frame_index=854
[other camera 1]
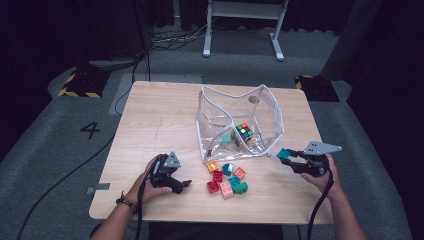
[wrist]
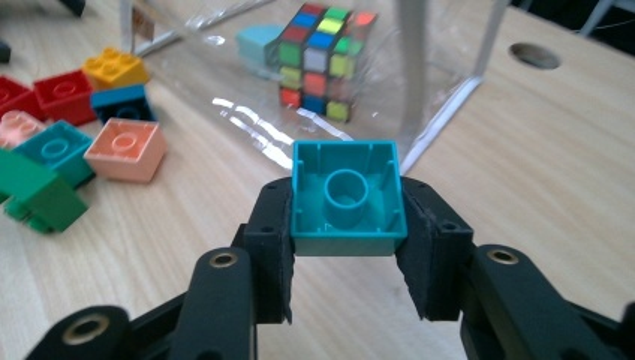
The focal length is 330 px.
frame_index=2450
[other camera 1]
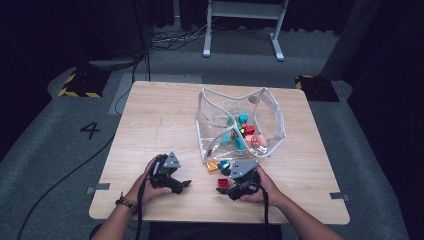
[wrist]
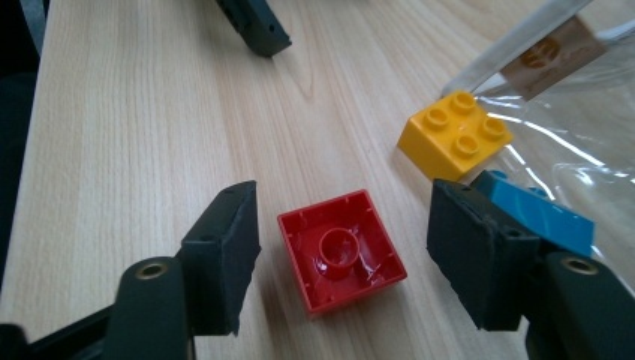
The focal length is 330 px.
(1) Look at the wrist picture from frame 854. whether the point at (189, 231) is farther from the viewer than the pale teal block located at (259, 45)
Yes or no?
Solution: No.
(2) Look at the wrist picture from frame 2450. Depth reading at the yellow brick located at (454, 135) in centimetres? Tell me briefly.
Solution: Around 13 cm.
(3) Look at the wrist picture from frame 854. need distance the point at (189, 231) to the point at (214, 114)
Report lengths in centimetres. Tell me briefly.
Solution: Roughly 10 cm.
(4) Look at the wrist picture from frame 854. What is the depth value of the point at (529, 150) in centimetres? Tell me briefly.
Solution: That's 24 cm.
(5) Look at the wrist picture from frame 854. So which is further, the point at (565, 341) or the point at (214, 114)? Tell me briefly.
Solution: Probably the point at (214, 114).
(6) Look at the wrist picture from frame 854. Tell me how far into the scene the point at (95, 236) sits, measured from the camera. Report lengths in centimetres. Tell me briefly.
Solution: About 18 cm from the camera.
